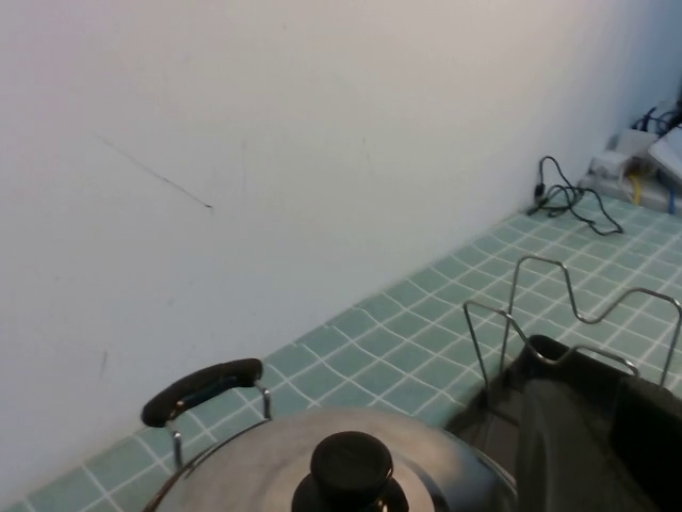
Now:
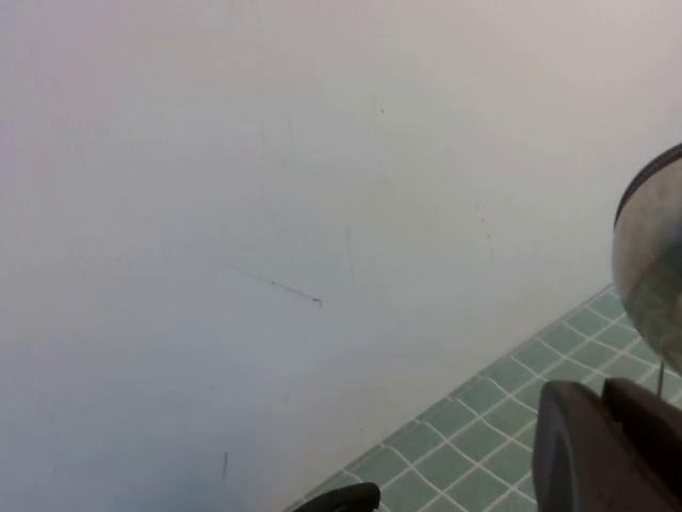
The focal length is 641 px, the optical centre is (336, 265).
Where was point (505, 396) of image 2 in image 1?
[375, 324]
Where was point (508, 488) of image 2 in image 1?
[374, 397]
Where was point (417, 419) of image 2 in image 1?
[294, 343]
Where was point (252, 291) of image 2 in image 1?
[144, 184]
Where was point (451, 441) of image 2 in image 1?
[324, 360]
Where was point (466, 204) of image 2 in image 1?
[353, 135]
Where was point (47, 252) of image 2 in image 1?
out of view
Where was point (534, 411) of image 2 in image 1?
[401, 337]
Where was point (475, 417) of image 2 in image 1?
[347, 342]
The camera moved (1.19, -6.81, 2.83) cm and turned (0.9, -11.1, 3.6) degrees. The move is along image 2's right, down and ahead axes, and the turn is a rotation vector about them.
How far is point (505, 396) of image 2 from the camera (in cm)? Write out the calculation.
In image 1: (375, 324)
Lens distortion: small
Corrected for the turn = (375, 324) rotated by (-0.9, 11.1, -3.6) degrees = (507, 330)
Parallax in y = 330 - 396 = -66 px
Pixels from centre = 330 - 265 = 65 px
Depth = (focal length · move down - pixels from centre · move ahead) / parallax = (641 · (-6.81) - 65 · 2.83) / (-66) = (-4365.21 - 183.95) / (-66) = -4549.16 / (-66) = 68.9 cm
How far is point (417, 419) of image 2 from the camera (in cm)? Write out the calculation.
In image 1: (294, 343)
Lens distortion: small
Corrected for the turn = (294, 343) rotated by (-0.9, 11.1, -3.6) degrees = (424, 352)
Parallax in y = 352 - 419 = -67 px
Pixels from centre = 352 - 265 = 87 px
Depth = (focal length · move down - pixels from centre · move ahead) / parallax = (641 · (-6.81) - 87 · 2.83) / (-67) = (-4365.21 - 246.21) / (-67) = -4611.42 / (-67) = 68.8 cm
